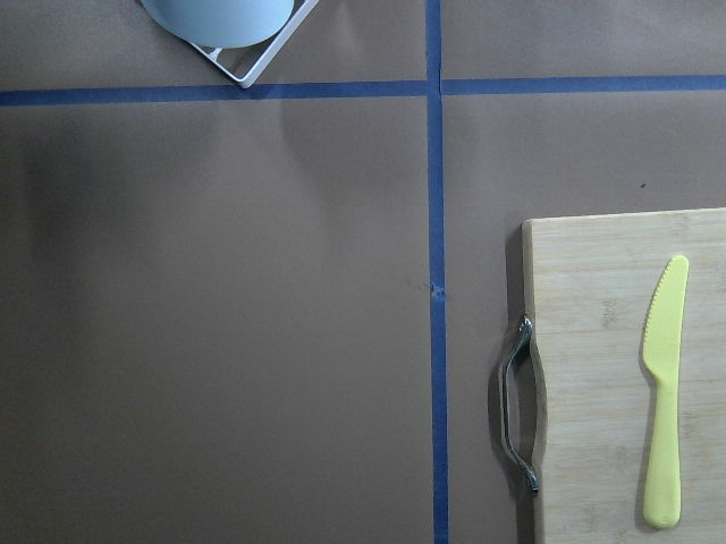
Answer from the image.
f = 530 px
1. What depth would a depth sensor at the camera report for the spot at (43, 501)? Give it in mm. Just the number.
347
2. i need the depth for the spot at (398, 70)
Give it in mm. Just the number.
344
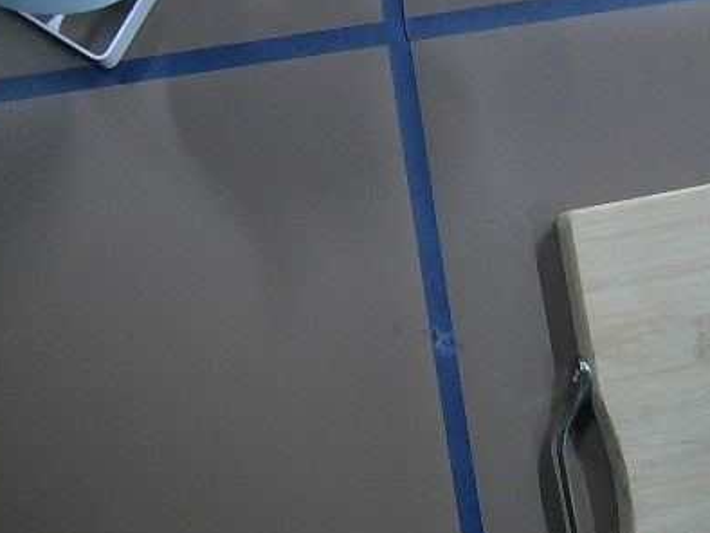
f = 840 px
3. What depth would a depth sensor at the camera report for the spot at (247, 478)? Give it in mm. Just the number.
353
4. i need the depth for the spot at (173, 117)
Give it in mm. Just the number.
362
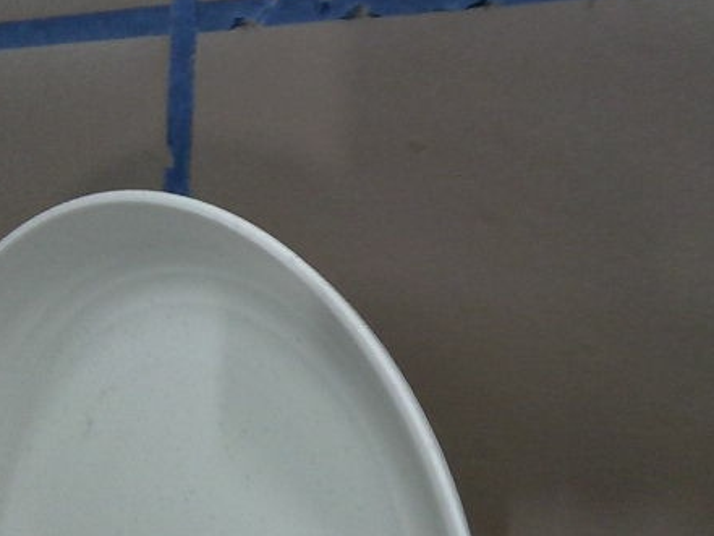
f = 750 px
5. What depth would a depth sensor at the camera report for the spot at (135, 59)? Give it in mm. Just the number.
246
6. i need the depth for the spot at (441, 151)
Give it in mm. Just the number.
201
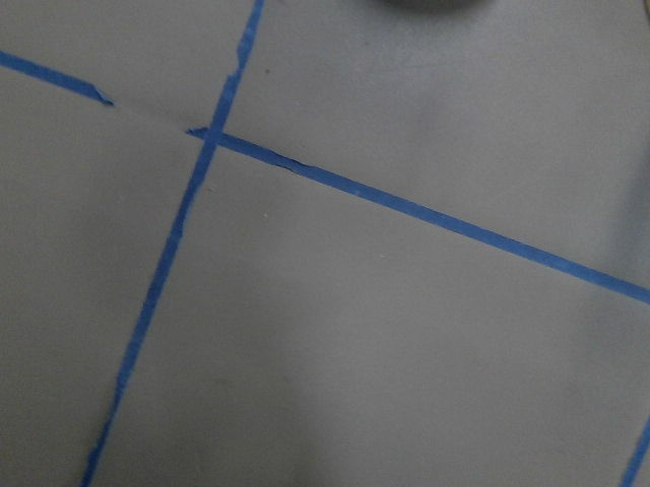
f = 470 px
7. What depth would a depth sensor at the camera report for the spot at (355, 278)? Give it in mm. Just the number.
351
8. i need the depth for the spot at (367, 299)
Give it in mm. Just the number.
353
